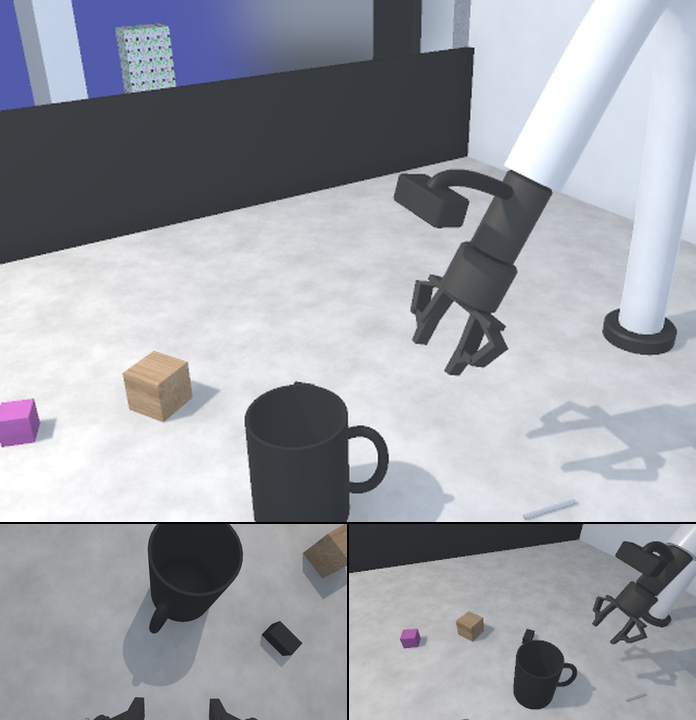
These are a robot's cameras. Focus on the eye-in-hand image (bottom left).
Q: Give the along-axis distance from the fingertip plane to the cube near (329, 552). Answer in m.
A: 0.195 m.
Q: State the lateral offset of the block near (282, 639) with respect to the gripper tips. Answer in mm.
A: 141 mm to the right.
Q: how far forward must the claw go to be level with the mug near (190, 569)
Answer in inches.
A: 7.8 in.
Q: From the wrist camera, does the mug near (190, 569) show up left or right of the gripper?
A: Right.
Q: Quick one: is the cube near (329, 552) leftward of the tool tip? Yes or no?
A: No.
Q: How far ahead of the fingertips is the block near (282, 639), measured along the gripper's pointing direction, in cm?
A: 14.5 cm.
